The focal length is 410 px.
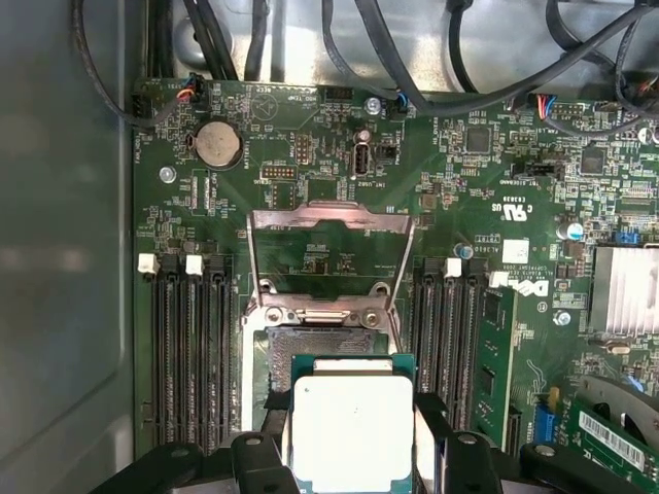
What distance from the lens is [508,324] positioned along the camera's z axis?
0.173m

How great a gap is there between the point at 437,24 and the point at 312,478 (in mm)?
212

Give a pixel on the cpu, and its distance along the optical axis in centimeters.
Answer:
(353, 426), 14.0 centimeters

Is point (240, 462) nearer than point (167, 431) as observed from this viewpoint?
Yes

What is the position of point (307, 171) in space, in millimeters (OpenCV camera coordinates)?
(-10, -38, 194)

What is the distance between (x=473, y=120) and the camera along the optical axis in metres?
0.196

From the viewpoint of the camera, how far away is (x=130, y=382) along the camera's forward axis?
197 millimetres

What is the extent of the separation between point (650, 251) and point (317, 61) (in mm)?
188

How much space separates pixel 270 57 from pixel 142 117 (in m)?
0.069

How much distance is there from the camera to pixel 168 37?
0.656ft

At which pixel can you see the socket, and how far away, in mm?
(309, 346), 194 mm

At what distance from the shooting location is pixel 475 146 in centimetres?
19.6

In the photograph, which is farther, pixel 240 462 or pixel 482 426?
pixel 482 426

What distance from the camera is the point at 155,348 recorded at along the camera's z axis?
0.196 meters

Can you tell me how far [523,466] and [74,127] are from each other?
0.587 feet

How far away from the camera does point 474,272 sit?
185 mm

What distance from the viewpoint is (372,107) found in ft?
0.629

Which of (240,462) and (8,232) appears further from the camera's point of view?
(8,232)

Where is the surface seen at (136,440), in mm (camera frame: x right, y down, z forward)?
(-96, 94, 200)
